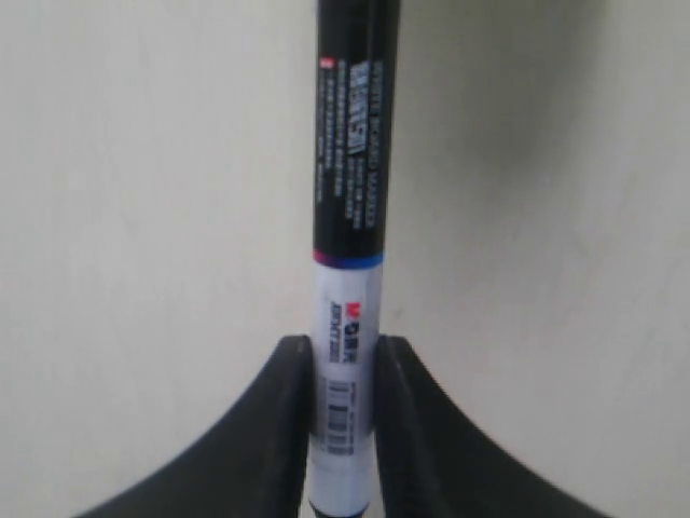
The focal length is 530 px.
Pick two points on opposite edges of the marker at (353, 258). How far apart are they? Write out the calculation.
Actual span: about 1.3 cm
Edges: (314, 258), (382, 259)
Span in the image = sqrt((382 - 314)^2 + (259 - 258)^2) = 68 px
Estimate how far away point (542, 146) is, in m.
0.132
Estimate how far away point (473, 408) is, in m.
0.153
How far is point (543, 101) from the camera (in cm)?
13.0
